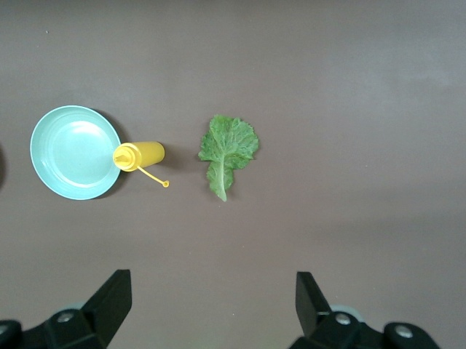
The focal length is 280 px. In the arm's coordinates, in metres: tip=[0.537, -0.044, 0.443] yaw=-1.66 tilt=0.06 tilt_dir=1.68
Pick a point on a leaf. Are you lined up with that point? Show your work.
Leaf: at (230, 143)
Spot straight below the gripper: (239, 177)
Gap right in the image ≈ -0.017 m
Gap up in the image ≈ 0.073 m
Image right, in the arm's axes = (cos(yaw), sin(yaw)) = (cos(-1.66), sin(-1.66)) = (-0.089, -0.996)
Image up, in the arm's axes = (-sin(yaw), cos(yaw)) = (0.996, -0.089)
Move = gap right * image right + gap up * image up = -0.017 * (-0.089, -0.996) + 0.073 * (0.996, -0.089) = (0.074, 0.010) m
Goal = tip + move = (0.537, -0.044) + (0.074, 0.010) = (0.611, -0.034) m
Distance to move = sqrt(0.074^2 + 0.010^2) = 0.075 m
Lined up (within 0.02 m)? 0.075 >= 0.02, so no
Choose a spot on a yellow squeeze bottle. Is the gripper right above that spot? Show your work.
Yellow squeeze bottle: at (132, 156)
Spot straight below the gripper: (239, 177)
Gap right in the image ≈ -0.169 m
Gap up in the image ≈ 0.055 m
Image right, in the arm's axes = (cos(yaw), sin(yaw)) = (cos(-1.66), sin(-1.66)) = (-0.089, -0.996)
Image up, in the arm's axes = (-sin(yaw), cos(yaw)) = (0.996, -0.089)
Move = gap right * image right + gap up * image up = -0.169 * (-0.089, -0.996) + 0.055 * (0.996, -0.089) = (0.070, 0.163) m
Goal = tip + move = (0.537, -0.044) + (0.070, 0.163) = (0.607, 0.119) m
Distance to move = sqrt(0.070^2 + 0.163^2) = 0.177 m
Lined up (within 0.02 m)? 0.177 >= 0.02, so no
